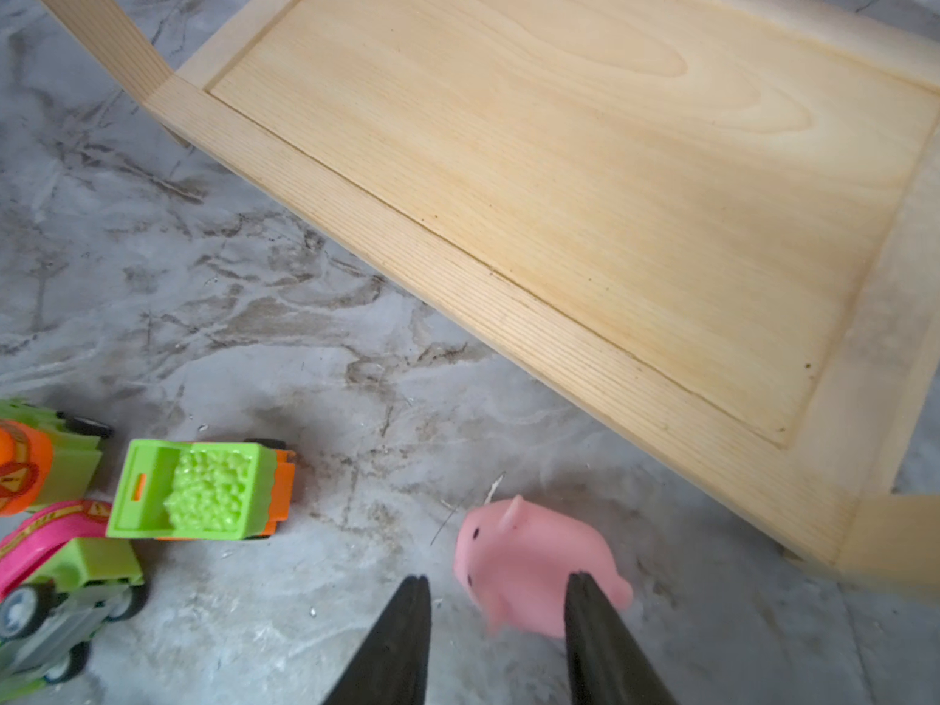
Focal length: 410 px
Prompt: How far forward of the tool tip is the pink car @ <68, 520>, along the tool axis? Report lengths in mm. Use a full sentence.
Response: Projected onto the approach axis, the distance from the fingertips to the pink car @ <68, 520> comes to 27 mm.

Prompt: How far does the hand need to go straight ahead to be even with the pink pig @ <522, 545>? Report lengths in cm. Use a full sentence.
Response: Ignoring sideways offset, the pink pig @ <522, 545> is ahead of the fingertips along the tool axis by 1.6 cm.

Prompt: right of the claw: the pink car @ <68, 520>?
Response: no

